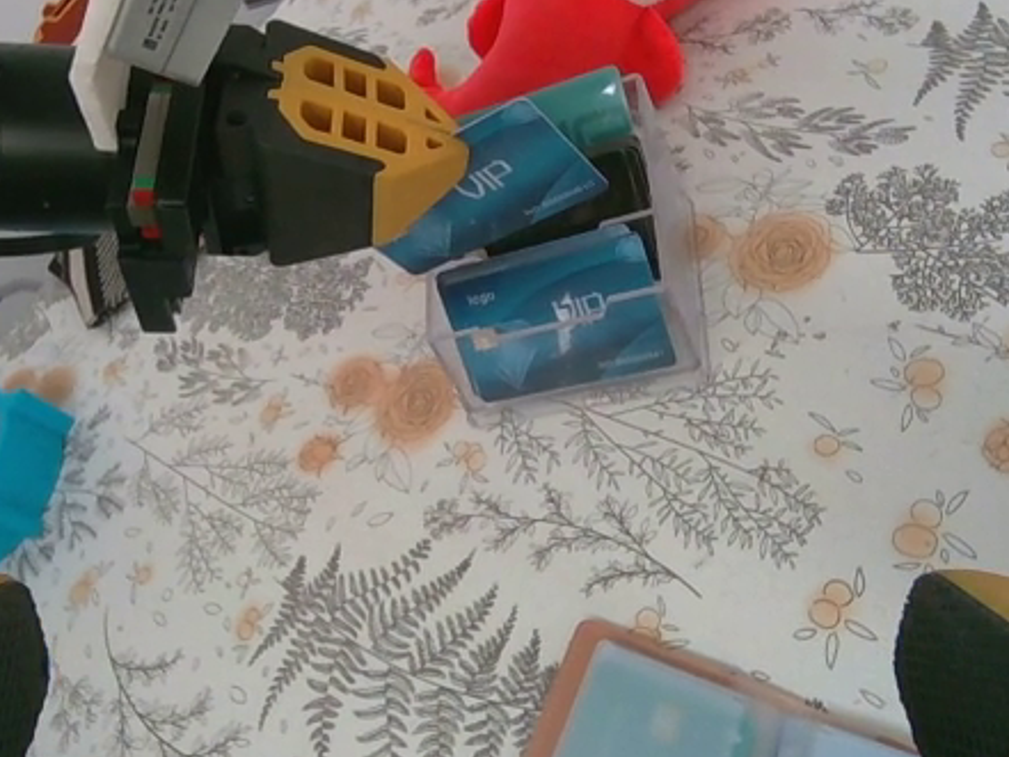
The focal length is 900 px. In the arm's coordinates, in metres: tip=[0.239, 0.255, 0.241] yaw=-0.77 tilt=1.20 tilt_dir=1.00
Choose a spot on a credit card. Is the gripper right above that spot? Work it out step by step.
Credit card: pixel (563, 282)
Where the gripper would land: below the image
Offset right in the image ≈ -0.051 m
Offset up in the image ≈ 0.200 m
Image right, in the arm's axes = (cos(yaw), sin(yaw)) = (cos(-0.77), sin(-0.77)) = (0.718, -0.696)
Image up, in the arm's axes = (-sin(yaw), cos(yaw)) = (0.696, 0.718)
Move = offset right × image right + offset up × image up = -0.051 × (0.718, -0.696) + 0.200 × (0.696, 0.718) = (0.103, 0.179) m
New position = tip + move = (0.239, 0.255) + (0.103, 0.179) = (0.342, 0.434) m
Length of the move = √(0.103² + 0.179²) = 0.207 m
Lined up (within 0.02 m)? 0.207 ≥ 0.02, so no
